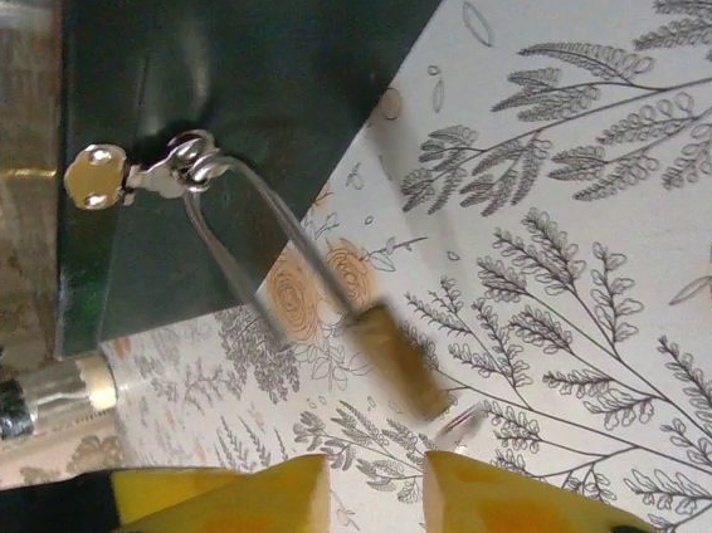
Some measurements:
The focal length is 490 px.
does the gripper's pointing line pass within 30 mm of the dark blue box at pixel (216, 102)
a) No
b) Yes

a) No

Robot, how far forward along the approach axis is the dark blue box at pixel (216, 102) from your fingertips?
a) 57 mm
b) 85 mm
c) 26 mm
d) 38 mm

a) 57 mm

